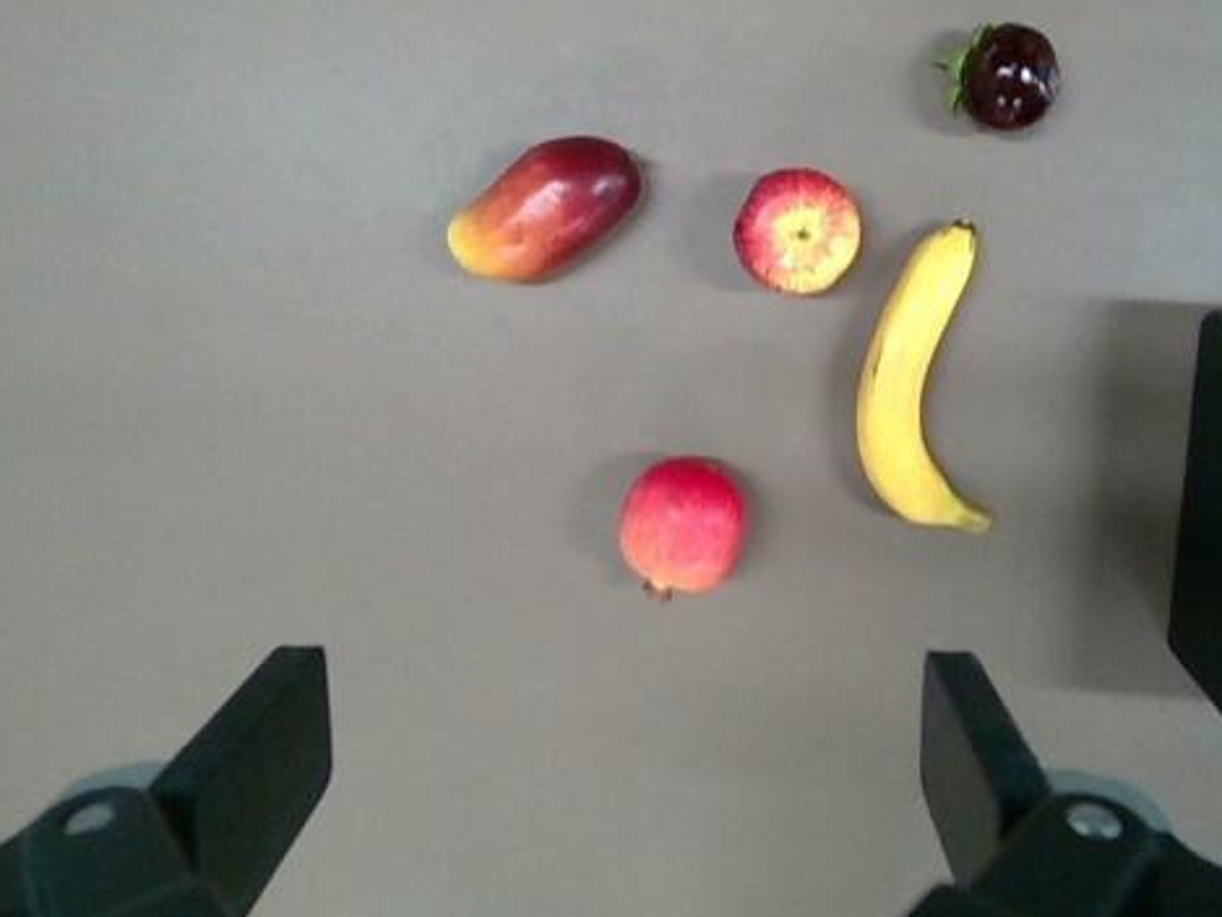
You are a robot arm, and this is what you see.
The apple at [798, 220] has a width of 0.07 meters.
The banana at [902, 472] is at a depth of 0.60 meters.
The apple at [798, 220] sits 0.57 meters from the camera.
